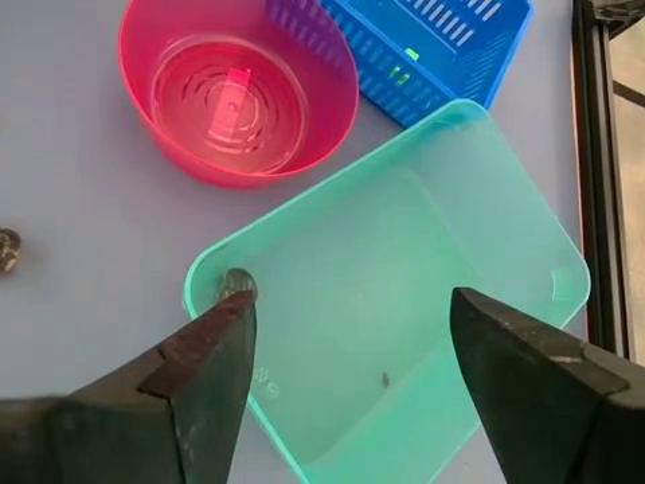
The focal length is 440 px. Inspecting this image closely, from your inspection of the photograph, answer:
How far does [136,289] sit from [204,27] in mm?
150

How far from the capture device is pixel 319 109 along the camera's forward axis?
0.256 metres

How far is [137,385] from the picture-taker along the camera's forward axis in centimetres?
6.1

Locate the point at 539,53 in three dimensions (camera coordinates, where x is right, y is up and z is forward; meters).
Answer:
(0.184, 0.160, 0.373)

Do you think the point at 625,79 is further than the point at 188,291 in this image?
Yes

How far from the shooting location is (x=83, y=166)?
0.210 m

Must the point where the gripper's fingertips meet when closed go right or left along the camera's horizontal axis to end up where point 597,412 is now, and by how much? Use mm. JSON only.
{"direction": "right", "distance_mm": 30}

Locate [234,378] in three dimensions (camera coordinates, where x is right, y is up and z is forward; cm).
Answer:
(-1.7, -2.7, 8.5)

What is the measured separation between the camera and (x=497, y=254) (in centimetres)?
27.3

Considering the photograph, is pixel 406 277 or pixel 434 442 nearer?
pixel 434 442

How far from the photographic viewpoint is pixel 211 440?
0.073m

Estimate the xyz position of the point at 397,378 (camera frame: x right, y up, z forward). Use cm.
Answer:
(4.2, -7.8, 25.0)

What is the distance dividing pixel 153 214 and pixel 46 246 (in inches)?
1.97

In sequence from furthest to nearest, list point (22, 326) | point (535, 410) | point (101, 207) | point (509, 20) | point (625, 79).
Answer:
point (625, 79) → point (509, 20) → point (101, 207) → point (22, 326) → point (535, 410)

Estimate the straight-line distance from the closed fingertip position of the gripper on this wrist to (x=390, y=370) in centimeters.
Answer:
15.4

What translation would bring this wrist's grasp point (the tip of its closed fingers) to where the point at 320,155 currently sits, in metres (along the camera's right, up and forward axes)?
(-0.008, 0.063, 0.115)

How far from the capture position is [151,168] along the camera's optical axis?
0.223m

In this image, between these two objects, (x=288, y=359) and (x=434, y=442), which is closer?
(x=434, y=442)

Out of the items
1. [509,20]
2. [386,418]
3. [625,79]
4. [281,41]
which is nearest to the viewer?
[386,418]

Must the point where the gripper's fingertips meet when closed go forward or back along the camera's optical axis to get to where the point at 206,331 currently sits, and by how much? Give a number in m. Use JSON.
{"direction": "back", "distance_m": 0.029}

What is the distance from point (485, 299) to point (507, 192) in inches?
6.71

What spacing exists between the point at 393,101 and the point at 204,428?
0.796 ft

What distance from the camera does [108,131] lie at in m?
0.218

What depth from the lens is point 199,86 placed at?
241mm

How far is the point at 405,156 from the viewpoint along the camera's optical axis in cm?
27.3

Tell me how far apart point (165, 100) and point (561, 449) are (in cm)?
23.0

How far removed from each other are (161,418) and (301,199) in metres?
0.134
